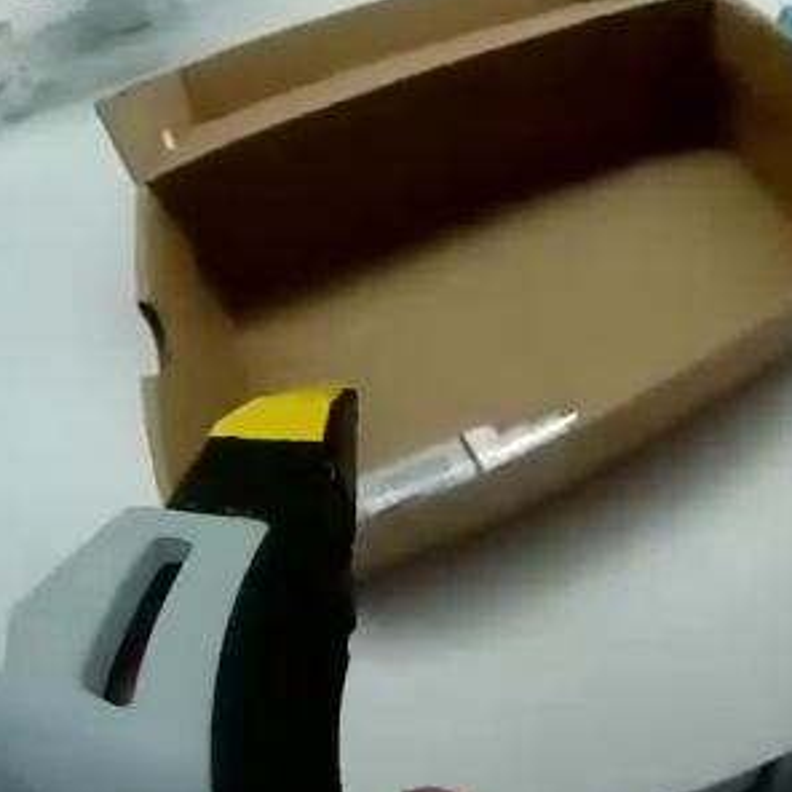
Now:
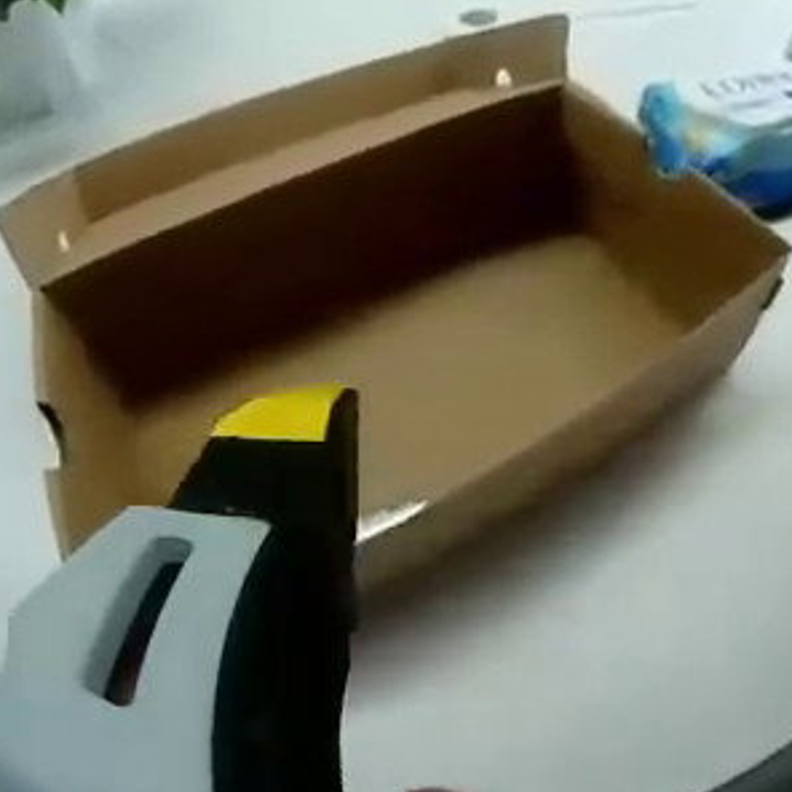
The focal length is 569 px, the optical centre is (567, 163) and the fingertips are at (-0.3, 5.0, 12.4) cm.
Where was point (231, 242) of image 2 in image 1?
[349, 143]
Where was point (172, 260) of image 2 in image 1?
[284, 161]
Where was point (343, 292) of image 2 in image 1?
[464, 202]
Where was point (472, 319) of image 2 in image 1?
[602, 236]
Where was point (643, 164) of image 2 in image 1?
out of view
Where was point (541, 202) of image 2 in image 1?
[680, 113]
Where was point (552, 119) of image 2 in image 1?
[701, 25]
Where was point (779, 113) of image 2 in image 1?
out of view
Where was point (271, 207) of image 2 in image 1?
[396, 106]
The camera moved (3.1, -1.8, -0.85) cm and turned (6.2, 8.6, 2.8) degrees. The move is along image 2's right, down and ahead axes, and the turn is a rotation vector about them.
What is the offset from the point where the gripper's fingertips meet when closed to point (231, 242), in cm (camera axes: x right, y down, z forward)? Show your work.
Same point in image 1: (349, 143)
Lens distortion: too large to triangulate
Depth ≈ 22.3 cm
Right of the camera ≈ -15.2 cm
Down from the camera ≈ 3.5 cm
Offset = (right, down, depth) − fingertips = (-15.2, 3.5, 22.3) − (-0.3, 5.0, 12.4) = (-14.9, -1.5, 9.9) cm
Between the fingers? no
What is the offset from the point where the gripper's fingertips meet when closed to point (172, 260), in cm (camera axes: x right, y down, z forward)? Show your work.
Same point in image 1: (284, 161)
Lens distortion: too large to triangulate
Depth ≈ 20.5 cm
Right of the camera ≈ -17.5 cm
Down from the camera ≈ 4.3 cm
Offset = (right, down, depth) − fingertips = (-17.5, 4.3, 20.5) − (-0.3, 5.0, 12.4) = (-17.2, -0.7, 8.1) cm
Between the fingers? no
